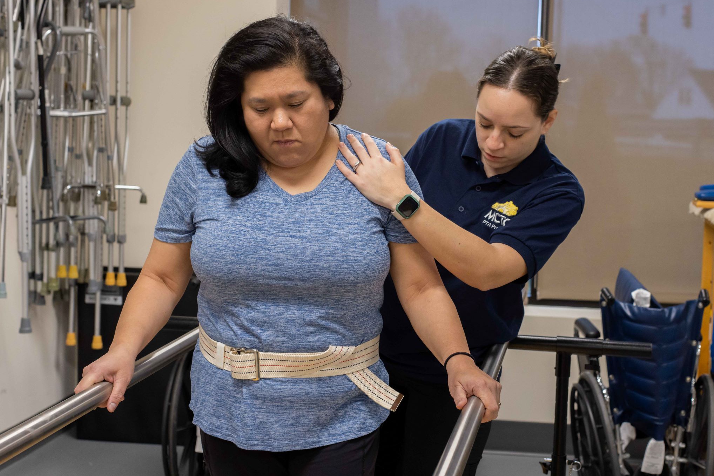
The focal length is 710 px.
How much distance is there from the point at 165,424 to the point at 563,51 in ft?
7.58

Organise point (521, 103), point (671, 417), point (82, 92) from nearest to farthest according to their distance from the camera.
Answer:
1. point (521, 103)
2. point (671, 417)
3. point (82, 92)

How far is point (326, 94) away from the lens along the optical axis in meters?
1.11

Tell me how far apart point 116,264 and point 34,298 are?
449mm

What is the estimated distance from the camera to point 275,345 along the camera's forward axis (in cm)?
107

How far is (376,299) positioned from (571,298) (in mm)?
2380

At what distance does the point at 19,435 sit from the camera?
0.90 metres

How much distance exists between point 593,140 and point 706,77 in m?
0.56

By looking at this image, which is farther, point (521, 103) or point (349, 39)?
point (349, 39)

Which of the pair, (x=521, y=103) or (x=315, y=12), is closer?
(x=521, y=103)

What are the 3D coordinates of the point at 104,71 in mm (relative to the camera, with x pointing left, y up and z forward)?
(1051, 694, 2956)

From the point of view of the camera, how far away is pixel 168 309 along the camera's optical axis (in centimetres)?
118

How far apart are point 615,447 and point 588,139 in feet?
4.96

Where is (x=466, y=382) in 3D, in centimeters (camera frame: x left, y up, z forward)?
(-17, -22, 109)

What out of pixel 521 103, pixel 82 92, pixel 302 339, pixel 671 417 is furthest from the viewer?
pixel 82 92

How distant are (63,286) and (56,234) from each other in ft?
1.18

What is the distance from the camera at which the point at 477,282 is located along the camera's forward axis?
1270mm

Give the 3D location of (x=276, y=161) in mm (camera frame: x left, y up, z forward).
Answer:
(127, 120, 1110)

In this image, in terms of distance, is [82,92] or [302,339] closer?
[302,339]

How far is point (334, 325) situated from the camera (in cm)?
108

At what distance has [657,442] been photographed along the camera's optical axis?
2401 millimetres

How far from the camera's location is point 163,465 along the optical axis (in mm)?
2857

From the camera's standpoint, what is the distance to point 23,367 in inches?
119
